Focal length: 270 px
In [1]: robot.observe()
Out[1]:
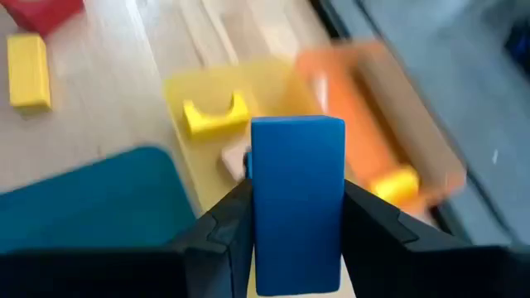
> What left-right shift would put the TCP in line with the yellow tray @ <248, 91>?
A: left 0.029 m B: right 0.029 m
A: left 0.029 m
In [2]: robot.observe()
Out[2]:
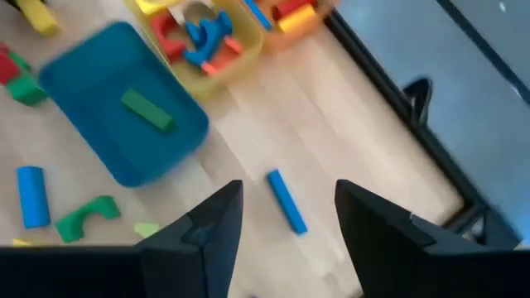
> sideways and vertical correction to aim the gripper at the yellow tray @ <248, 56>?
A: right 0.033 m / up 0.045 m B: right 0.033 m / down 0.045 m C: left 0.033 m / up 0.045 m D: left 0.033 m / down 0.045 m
C: left 0.033 m / up 0.045 m
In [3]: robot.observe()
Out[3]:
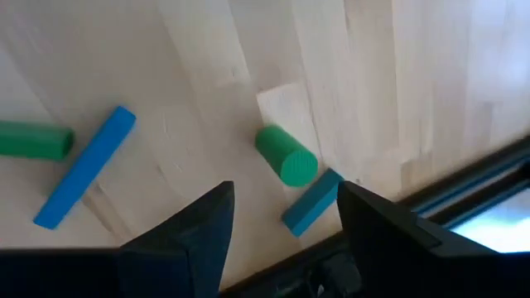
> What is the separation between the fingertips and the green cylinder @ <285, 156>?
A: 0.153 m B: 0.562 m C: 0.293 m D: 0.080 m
D: 0.080 m
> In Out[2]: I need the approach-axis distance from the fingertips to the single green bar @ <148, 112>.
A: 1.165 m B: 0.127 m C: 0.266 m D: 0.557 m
C: 0.266 m
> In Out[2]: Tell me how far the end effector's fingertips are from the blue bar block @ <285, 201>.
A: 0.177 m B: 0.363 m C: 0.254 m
C: 0.254 m
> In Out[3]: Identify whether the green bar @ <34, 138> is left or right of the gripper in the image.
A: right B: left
B: left
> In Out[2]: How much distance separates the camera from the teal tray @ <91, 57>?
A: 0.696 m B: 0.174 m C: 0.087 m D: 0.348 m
D: 0.348 m
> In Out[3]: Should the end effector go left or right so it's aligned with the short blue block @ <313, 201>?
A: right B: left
A: right
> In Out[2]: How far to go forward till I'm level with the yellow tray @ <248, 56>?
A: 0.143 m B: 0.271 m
B: 0.271 m
